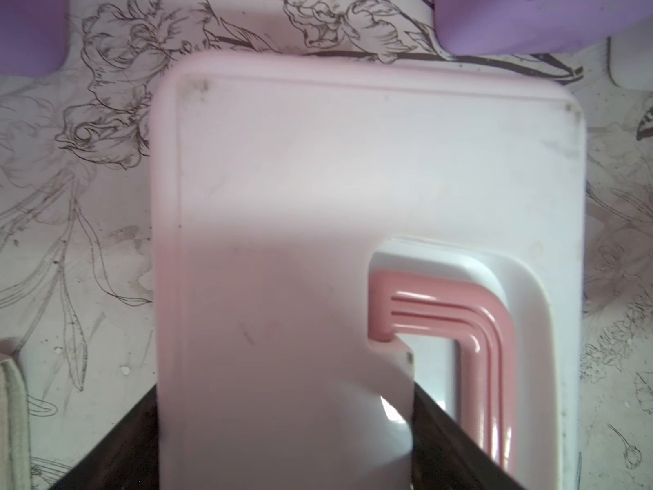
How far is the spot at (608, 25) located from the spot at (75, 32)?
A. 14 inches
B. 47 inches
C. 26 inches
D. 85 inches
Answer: A.
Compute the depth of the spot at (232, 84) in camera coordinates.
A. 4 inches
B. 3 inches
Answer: B.
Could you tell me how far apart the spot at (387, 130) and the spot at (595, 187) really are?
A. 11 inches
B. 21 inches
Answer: A.
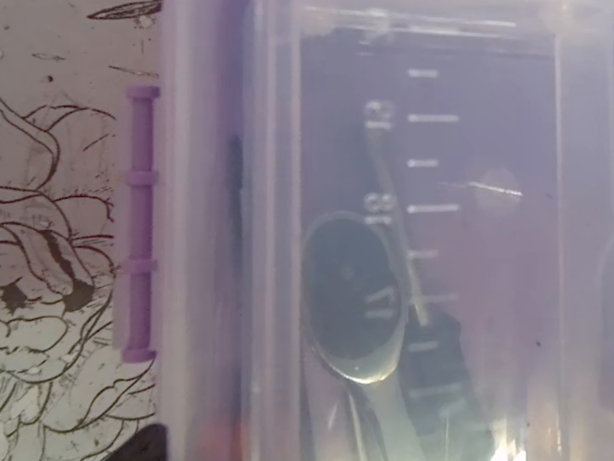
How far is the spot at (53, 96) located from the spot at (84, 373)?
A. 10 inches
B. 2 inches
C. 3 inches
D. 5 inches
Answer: C.
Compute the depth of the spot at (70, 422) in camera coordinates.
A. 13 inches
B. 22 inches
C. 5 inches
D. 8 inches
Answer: D.
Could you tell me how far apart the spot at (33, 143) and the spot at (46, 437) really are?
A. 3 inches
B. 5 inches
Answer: A.
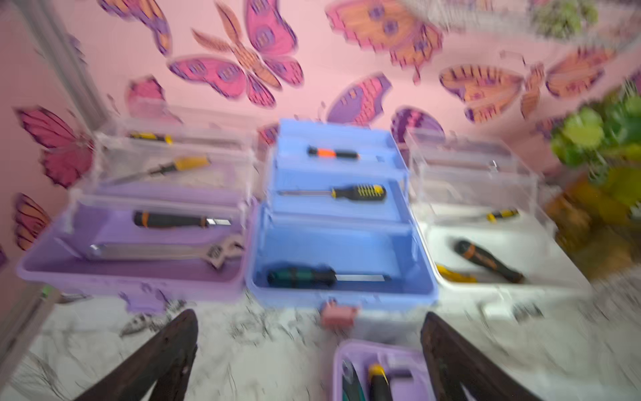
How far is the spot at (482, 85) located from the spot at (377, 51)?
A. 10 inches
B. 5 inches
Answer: A.
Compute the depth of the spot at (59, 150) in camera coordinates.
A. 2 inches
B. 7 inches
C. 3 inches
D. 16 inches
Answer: D.
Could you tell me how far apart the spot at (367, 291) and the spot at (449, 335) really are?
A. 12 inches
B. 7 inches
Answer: A.
